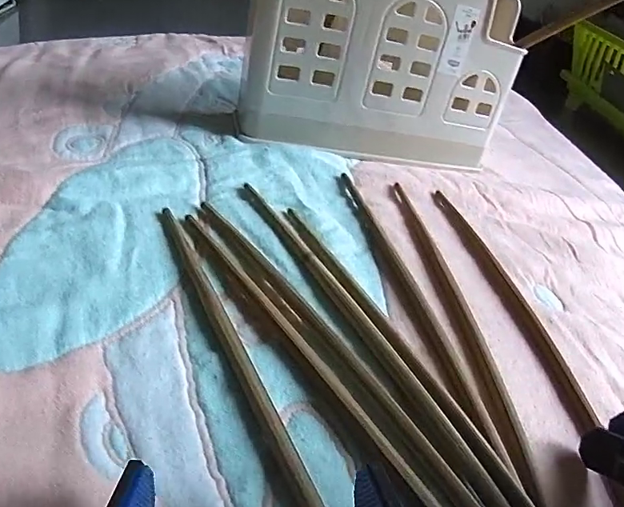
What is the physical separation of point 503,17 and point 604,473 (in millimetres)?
323

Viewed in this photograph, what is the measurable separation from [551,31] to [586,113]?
0.604m

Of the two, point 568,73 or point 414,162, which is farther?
point 568,73

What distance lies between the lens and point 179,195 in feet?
0.864

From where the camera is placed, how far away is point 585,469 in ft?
0.579

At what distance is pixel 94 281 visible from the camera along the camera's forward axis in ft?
0.652

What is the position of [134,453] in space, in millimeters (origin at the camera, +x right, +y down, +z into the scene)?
(-58, 64, 144)

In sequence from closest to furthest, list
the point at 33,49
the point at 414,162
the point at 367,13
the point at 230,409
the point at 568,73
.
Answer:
the point at 230,409
the point at 367,13
the point at 414,162
the point at 33,49
the point at 568,73

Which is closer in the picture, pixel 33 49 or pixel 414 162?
pixel 414 162

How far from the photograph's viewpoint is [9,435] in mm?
134

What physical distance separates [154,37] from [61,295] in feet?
1.457

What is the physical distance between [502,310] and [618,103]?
0.684m

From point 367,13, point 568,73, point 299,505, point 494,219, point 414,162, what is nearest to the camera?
point 299,505

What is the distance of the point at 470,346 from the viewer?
0.715 ft

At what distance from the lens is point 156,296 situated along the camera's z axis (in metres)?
0.201

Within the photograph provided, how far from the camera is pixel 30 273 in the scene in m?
0.194

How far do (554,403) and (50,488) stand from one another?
211 mm

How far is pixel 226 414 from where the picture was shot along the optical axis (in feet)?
0.538

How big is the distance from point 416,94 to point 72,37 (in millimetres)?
464

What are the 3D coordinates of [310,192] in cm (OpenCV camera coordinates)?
(-0.1, -3.6, 29.1)

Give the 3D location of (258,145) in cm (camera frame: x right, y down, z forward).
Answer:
(-3.4, -7.3, 32.4)

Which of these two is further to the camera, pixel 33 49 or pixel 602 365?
pixel 33 49

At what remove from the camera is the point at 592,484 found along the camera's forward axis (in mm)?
172
